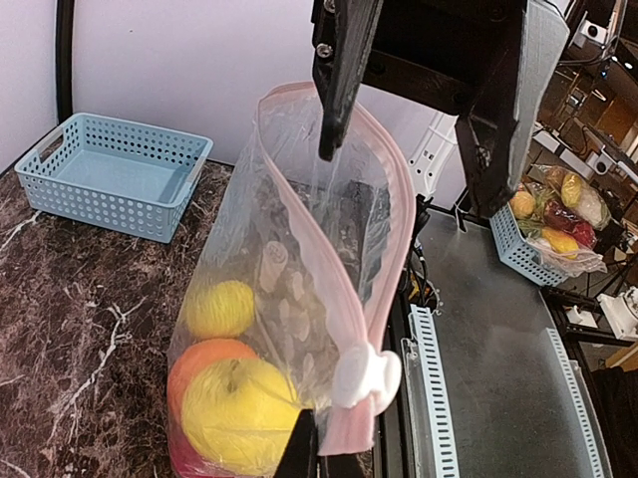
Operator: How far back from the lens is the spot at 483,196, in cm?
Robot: Around 8.9 centimetres.
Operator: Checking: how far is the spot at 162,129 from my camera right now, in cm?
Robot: Around 56.1 centimetres.
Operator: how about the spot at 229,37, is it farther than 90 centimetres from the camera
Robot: No.
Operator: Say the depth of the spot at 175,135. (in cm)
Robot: Around 57.0 centimetres.
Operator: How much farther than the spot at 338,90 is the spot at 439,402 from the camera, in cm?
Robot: Around 34.4 centimetres.
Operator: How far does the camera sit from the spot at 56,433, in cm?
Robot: Around 25.0 centimetres.
